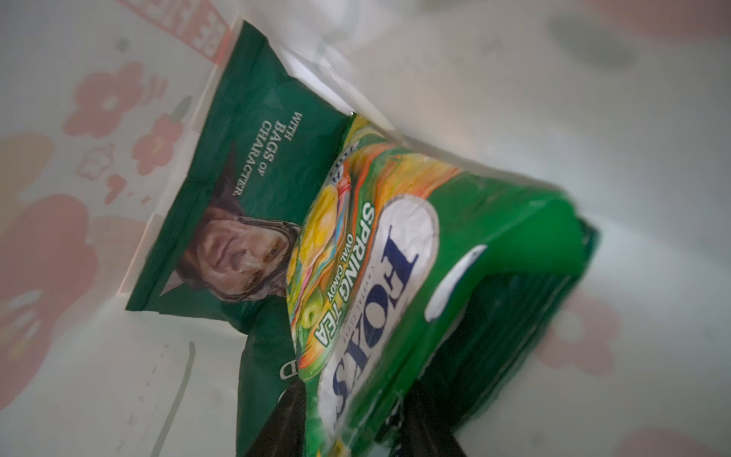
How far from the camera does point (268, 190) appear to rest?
15.8 cm

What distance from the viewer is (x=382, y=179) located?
104mm

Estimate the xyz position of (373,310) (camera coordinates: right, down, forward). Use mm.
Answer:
(7, 20, 83)

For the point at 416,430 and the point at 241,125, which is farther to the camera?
the point at 241,125

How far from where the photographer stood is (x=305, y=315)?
12.7cm

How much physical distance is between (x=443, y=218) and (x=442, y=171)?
0.021m

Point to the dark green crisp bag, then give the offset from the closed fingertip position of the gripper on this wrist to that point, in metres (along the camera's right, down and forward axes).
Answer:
(237, 189), offset (-0.068, -0.082, 0.060)

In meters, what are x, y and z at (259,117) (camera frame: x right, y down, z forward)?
(-0.050, -0.064, 0.137)

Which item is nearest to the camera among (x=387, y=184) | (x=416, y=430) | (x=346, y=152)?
(x=416, y=430)

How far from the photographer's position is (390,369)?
7.3cm

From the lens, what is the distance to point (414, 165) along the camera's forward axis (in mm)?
96

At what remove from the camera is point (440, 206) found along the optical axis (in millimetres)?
76

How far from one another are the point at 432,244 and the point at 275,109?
0.374 feet

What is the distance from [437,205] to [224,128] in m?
0.121

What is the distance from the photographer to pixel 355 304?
0.307ft

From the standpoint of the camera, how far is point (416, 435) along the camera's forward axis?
0.068 m

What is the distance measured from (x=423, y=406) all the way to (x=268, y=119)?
141 millimetres
